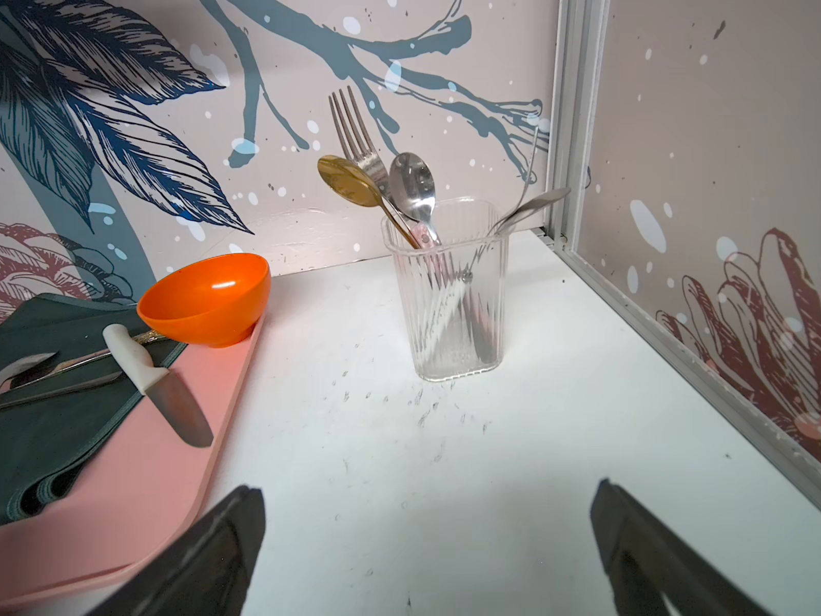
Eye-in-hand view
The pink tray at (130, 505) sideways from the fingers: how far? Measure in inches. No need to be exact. Left: 7 in.
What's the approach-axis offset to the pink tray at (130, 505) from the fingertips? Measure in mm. 79 mm.
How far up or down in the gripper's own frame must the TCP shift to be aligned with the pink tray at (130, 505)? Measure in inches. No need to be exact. Down: 5 in.
